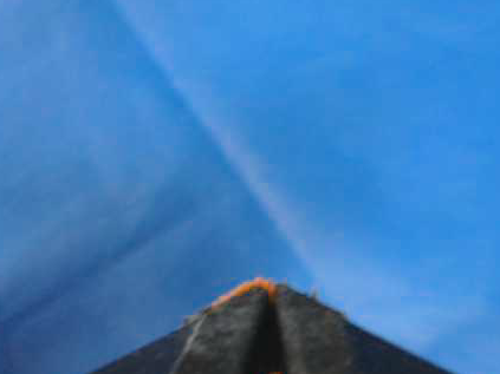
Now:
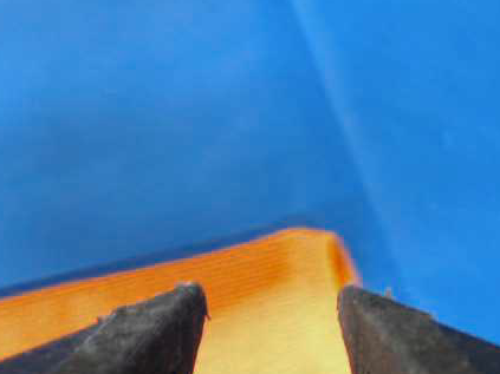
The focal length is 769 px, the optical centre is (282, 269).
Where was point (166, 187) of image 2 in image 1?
out of view
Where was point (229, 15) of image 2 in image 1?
out of view
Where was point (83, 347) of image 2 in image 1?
on the gripper
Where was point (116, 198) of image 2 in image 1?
out of view
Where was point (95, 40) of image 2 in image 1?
out of view
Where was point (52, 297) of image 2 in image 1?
out of view
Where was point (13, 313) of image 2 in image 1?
out of view
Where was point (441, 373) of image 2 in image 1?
on the gripper
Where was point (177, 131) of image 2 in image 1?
out of view
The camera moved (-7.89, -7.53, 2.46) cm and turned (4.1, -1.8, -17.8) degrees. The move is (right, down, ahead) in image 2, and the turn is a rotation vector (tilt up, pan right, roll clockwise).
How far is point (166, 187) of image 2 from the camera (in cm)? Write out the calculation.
Same point in image 1: out of view, so can't triangulate
Estimated depth ≈ 30.8 cm
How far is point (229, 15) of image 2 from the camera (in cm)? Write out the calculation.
Same point in image 1: out of view, so can't triangulate
Estimated depth ≈ 32.9 cm
